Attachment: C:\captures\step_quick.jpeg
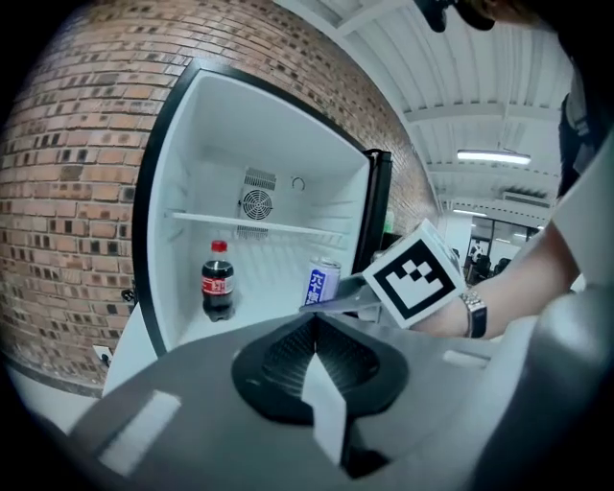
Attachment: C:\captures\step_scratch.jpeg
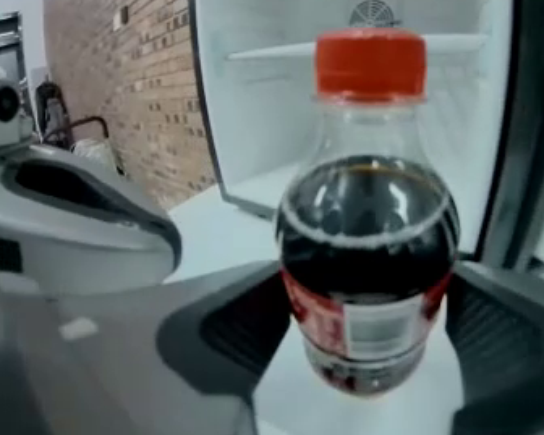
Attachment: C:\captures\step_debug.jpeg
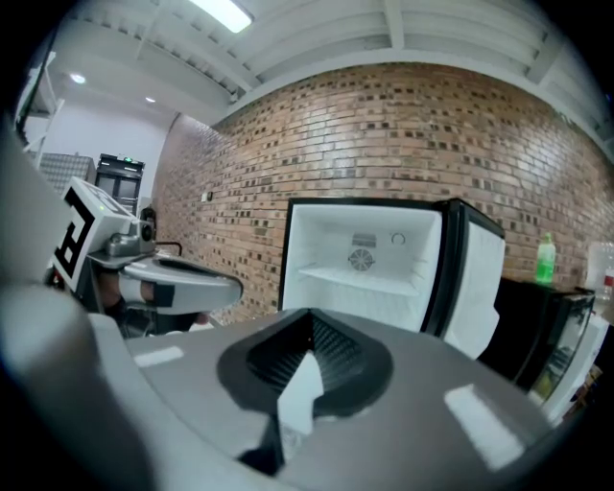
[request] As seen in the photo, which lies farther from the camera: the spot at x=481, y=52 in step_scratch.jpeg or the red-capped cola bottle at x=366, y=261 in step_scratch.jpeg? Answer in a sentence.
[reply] The spot at x=481, y=52 in step_scratch.jpeg is deeper.
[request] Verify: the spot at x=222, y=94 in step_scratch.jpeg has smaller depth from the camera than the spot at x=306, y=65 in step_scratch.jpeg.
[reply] yes
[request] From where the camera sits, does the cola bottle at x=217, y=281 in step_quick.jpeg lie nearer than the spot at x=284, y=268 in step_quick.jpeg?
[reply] yes
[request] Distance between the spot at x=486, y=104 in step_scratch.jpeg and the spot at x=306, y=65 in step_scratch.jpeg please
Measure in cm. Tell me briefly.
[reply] Close to 37.6 centimeters.
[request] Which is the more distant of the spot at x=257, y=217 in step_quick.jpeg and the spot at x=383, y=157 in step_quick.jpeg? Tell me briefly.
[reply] Looks like the spot at x=257, y=217 in step_quick.jpeg.
